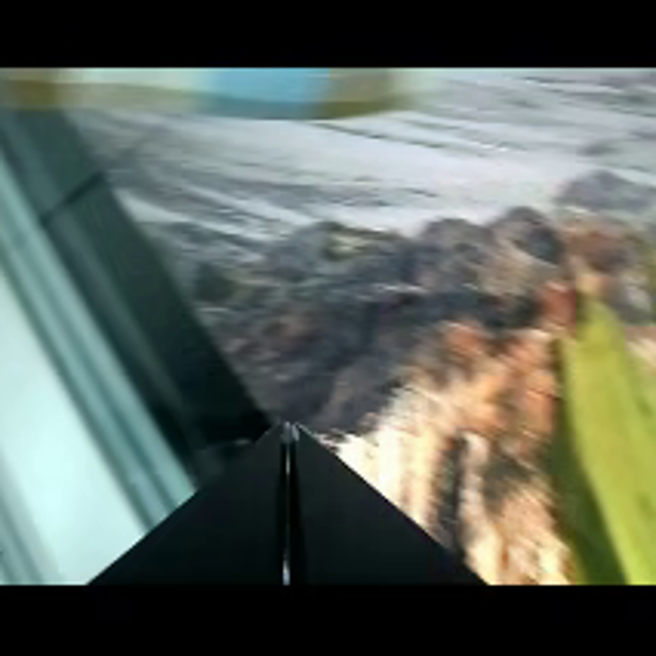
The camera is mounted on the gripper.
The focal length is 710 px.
Of pixel (423, 180) and pixel (648, 374), the more remote from the camera is pixel (423, 180).
Along the optical axis, pixel (112, 404) is offset behind pixel (518, 466) by 9.2 centimeters.
Pixel (642, 266) sits 45.8 centimeters from the camera.
Between pixel (207, 155) and pixel (568, 377), the one lying at greater depth is pixel (207, 155).
